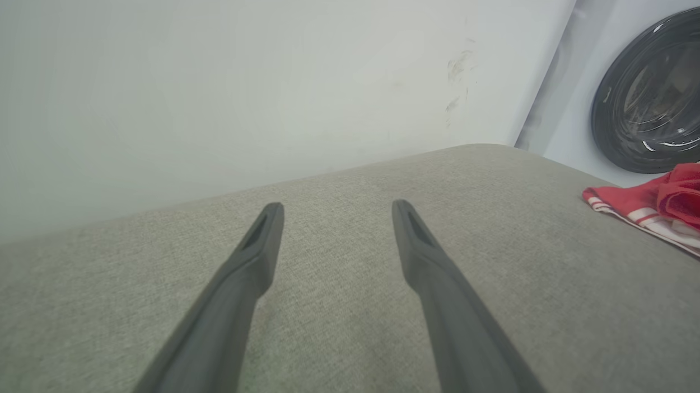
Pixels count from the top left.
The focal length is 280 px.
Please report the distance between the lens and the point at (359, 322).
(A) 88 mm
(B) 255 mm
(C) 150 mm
C
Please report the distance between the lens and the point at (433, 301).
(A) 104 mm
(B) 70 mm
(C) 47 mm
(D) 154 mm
B
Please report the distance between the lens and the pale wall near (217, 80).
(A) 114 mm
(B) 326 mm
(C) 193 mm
B
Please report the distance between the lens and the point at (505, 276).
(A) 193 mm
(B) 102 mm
A
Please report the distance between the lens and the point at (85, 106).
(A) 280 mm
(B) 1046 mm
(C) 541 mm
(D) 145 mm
A
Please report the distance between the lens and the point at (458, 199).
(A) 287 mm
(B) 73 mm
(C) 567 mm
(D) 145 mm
A
